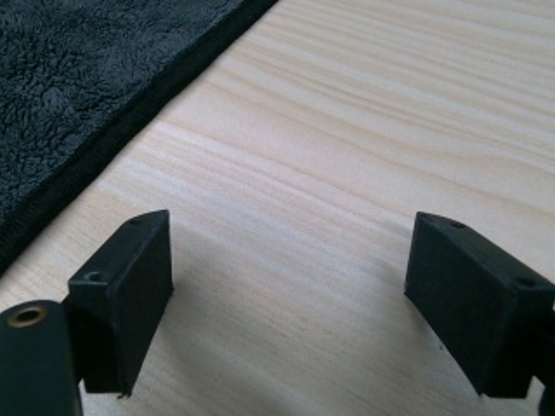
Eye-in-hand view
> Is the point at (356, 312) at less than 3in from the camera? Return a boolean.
False
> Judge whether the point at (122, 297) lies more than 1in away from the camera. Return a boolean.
True
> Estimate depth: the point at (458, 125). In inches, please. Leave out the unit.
5.6
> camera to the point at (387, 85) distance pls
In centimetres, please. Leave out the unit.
15.2
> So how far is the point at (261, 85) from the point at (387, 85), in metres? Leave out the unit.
0.050
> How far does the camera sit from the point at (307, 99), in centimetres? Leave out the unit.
14.5
